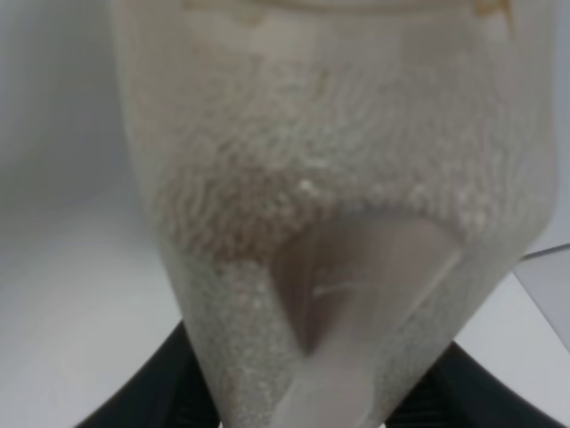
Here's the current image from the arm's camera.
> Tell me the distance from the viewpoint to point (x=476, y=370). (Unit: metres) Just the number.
0.088
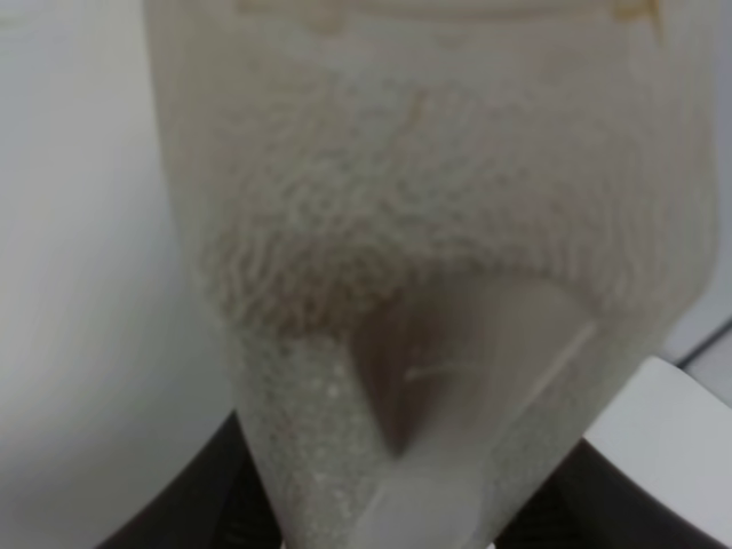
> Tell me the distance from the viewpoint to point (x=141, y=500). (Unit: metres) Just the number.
0.190
